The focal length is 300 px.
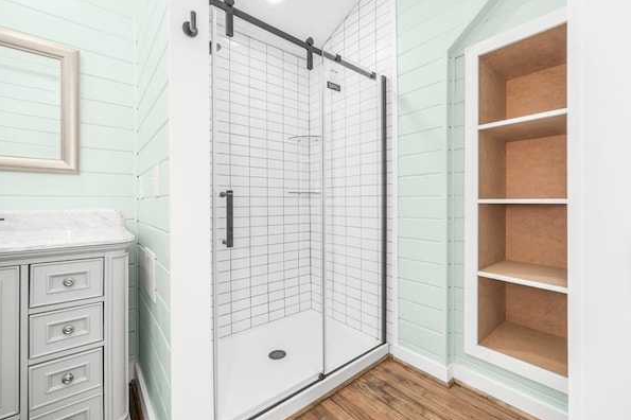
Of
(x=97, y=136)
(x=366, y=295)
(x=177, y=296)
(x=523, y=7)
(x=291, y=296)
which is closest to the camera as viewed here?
(x=177, y=296)

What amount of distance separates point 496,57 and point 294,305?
2.36 m

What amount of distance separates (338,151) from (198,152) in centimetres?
145

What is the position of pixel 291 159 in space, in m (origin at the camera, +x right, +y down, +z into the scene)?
(-0.22, -0.46, 2.68)

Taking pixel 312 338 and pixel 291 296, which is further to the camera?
pixel 291 296

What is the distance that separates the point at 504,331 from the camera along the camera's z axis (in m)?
1.75

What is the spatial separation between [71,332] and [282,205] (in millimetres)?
1658

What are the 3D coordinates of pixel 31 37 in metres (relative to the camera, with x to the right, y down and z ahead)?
(-1.49, -0.90, 1.56)

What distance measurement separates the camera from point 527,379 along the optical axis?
149 centimetres

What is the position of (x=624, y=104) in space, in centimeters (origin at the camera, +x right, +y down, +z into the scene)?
(95, -32, 89)

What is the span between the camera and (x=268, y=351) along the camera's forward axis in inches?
82.9

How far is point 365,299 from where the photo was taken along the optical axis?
224cm

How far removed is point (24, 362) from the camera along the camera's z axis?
1.14m

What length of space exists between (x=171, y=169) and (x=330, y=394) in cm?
145

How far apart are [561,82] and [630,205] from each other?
3.22 feet

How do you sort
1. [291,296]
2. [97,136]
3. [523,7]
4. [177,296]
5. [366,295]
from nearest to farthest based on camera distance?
[177,296] → [523,7] → [97,136] → [366,295] → [291,296]

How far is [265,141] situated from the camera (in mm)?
2496

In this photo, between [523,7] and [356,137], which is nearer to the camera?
[523,7]

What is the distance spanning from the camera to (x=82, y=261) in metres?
1.24

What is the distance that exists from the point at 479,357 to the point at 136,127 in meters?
2.46

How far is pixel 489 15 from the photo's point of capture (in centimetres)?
157

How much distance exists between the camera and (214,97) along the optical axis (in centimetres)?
128

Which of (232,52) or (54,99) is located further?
(232,52)
